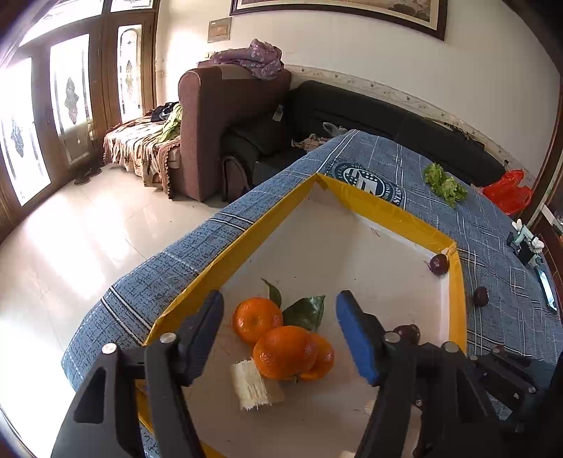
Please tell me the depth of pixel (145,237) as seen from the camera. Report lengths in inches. 46.3 inches
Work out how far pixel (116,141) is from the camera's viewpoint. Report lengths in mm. 1461 millimeters
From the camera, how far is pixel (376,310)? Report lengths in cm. 18.7 centimeters
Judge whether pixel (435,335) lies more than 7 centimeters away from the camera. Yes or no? yes
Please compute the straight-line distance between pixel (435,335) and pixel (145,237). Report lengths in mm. 1435 millimeters
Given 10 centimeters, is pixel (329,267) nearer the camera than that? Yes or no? no
